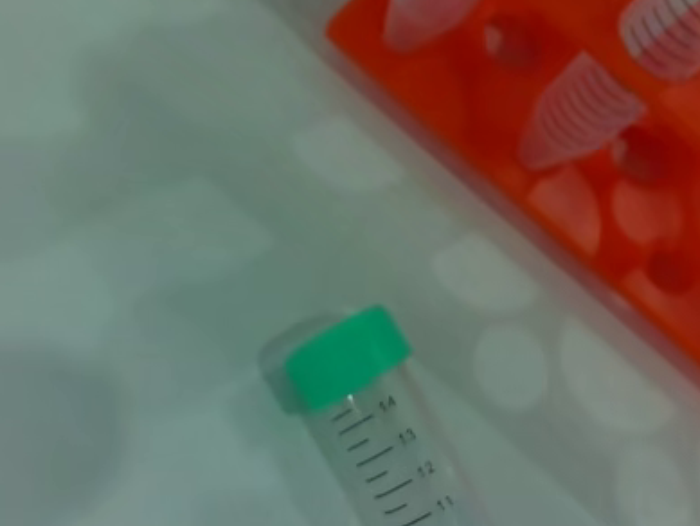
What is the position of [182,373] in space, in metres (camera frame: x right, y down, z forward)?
(-0.029, 0.019, 0.189)

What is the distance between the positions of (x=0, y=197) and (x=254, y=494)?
6.6cm

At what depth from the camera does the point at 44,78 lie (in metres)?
0.196

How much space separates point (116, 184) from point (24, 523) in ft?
0.194

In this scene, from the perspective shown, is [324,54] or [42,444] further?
[324,54]

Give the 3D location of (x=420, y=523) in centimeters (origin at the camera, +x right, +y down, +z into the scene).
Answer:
(1.2, 4.5, 19.2)

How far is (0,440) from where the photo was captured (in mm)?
176

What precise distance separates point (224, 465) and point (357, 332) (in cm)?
3.2

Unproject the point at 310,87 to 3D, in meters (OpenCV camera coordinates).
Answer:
(-0.008, -0.034, 0.213)

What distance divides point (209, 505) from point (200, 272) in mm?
40

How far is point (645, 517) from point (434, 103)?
8.9 cm

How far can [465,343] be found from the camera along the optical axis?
0.685ft

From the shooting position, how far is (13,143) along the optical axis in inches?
7.49

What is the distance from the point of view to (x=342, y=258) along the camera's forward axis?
20.5 cm

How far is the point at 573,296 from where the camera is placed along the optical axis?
22.0 centimetres

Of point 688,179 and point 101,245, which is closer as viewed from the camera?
point 101,245

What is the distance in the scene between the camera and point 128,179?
19.5 cm

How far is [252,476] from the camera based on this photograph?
188 mm

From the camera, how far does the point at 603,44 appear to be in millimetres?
175

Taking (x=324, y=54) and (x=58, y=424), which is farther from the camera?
(x=324, y=54)

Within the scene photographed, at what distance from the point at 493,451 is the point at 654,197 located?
0.063 meters
